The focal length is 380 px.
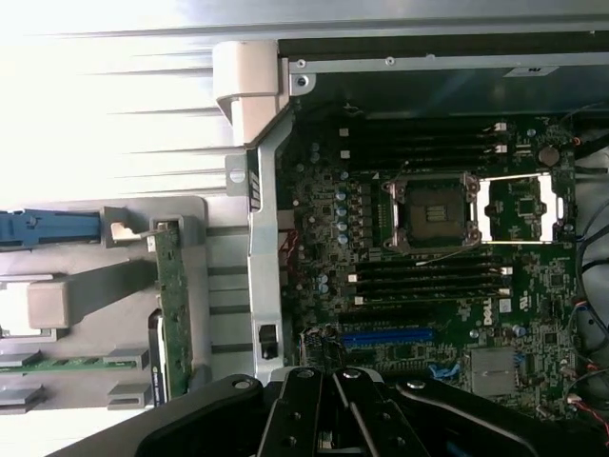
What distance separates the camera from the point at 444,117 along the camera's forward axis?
1.168 feet

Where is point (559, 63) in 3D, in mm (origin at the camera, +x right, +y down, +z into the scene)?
(149, -98, 215)

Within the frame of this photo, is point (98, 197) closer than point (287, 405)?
No

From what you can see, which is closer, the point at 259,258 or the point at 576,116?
the point at 259,258

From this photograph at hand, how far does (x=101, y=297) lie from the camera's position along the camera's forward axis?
0.924 feet

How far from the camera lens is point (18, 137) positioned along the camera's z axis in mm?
369

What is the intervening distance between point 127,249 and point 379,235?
0.810ft

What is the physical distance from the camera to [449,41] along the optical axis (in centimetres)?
20.9

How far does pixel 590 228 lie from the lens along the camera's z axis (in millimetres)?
370

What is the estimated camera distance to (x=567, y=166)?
365 millimetres

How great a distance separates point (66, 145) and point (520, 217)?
45.6 centimetres

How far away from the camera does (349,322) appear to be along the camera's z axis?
0.36m

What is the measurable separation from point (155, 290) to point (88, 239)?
8.3 cm

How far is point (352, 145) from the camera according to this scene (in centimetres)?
35.3

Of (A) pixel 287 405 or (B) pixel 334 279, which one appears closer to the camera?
(A) pixel 287 405

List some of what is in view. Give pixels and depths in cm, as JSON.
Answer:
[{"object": "motherboard", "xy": [428, 287], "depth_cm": 36.1}, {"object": "gpu", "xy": [172, 315], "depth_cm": 31.0}]

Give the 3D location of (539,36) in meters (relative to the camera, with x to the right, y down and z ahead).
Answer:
(0.134, -0.112, 0.210)

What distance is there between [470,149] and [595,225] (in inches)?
5.95
